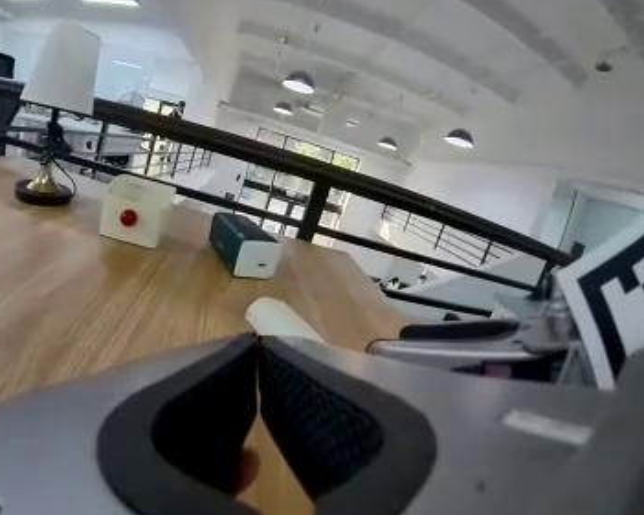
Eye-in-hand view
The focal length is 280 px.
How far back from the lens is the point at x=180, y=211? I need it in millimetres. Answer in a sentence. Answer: From the lens, the point at x=180, y=211 is about 691 millimetres away.
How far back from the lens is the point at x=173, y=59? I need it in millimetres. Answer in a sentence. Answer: From the lens, the point at x=173, y=59 is about 3547 millimetres away.
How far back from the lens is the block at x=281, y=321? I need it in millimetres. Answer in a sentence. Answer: From the lens, the block at x=281, y=321 is about 369 millimetres away.
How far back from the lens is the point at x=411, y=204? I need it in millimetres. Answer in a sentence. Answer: From the lens, the point at x=411, y=204 is about 1016 millimetres away.
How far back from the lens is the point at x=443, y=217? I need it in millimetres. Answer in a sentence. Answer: From the lens, the point at x=443, y=217 is about 1068 millimetres away.
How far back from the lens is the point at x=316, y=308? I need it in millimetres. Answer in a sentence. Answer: From the lens, the point at x=316, y=308 is about 502 millimetres away.
